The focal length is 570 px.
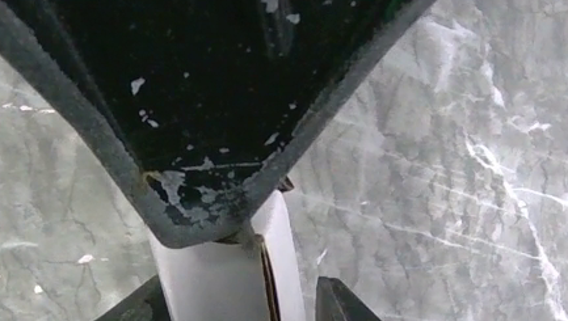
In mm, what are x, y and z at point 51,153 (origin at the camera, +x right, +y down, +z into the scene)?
(-69, -2, 168)

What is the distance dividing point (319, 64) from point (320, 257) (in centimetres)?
14.7

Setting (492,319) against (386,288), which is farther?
(492,319)

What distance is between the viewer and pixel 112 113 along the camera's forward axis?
6.3 cm

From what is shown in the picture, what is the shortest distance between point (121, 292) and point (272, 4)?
148 mm

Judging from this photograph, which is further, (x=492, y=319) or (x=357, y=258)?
(x=492, y=319)

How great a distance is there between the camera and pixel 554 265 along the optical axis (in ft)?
0.79

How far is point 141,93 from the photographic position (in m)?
0.06

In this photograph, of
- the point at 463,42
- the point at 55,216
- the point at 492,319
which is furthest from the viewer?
the point at 492,319

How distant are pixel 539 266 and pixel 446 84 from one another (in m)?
0.09

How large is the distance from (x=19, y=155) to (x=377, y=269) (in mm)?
129

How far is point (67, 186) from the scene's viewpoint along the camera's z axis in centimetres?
17.1

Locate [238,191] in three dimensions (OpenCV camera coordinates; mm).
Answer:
(-6, 4, 77)

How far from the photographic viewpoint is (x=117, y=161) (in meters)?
0.07

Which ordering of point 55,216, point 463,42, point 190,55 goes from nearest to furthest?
point 190,55 → point 55,216 → point 463,42

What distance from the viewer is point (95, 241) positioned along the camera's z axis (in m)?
0.18

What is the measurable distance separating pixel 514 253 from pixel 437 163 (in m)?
0.06

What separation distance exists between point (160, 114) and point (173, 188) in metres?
0.01

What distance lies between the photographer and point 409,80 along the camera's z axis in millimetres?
201

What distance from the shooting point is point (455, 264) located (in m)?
0.22

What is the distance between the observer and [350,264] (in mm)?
209

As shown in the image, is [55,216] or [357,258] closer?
[55,216]

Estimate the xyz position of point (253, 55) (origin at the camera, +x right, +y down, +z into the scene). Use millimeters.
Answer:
(-3, -11, 62)
